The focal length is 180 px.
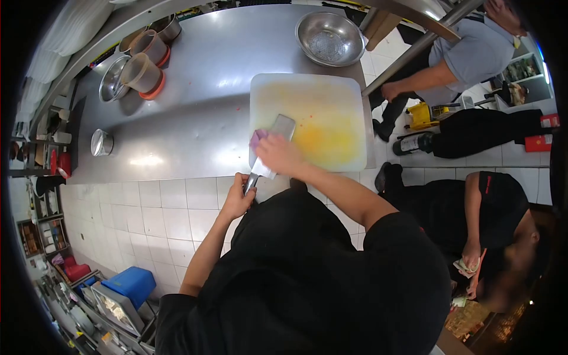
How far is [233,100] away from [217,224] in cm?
41.4

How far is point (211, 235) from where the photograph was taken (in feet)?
1.423

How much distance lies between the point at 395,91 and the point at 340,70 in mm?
373

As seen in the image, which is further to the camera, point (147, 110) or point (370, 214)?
point (147, 110)

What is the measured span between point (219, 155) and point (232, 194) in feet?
0.563

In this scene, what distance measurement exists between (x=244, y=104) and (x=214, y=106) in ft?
0.364

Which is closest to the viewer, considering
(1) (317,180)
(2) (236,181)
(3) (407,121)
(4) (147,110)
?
(1) (317,180)

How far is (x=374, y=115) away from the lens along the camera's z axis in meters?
1.460

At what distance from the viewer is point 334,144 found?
1.895 feet

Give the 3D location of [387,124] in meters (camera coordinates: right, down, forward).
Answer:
(0.780, -0.362, 1.218)

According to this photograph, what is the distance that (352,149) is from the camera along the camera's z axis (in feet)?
1.903

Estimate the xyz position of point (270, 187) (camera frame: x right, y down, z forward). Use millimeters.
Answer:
(-121, 121, 1374)

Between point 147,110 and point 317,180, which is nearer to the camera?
point 317,180

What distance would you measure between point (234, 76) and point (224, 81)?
4.1cm

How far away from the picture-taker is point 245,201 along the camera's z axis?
1.631 ft

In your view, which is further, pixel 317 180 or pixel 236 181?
pixel 236 181

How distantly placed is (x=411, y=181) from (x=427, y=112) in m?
0.710

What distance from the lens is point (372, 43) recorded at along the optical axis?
19.96 inches

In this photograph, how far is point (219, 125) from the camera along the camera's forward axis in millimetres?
590

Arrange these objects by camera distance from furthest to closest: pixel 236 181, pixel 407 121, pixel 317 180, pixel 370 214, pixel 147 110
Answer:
1. pixel 407 121
2. pixel 147 110
3. pixel 236 181
4. pixel 317 180
5. pixel 370 214

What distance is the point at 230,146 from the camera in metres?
0.593

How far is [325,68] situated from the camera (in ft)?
1.884

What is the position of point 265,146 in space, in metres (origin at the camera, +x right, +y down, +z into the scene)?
(-0.059, -0.070, 0.496)
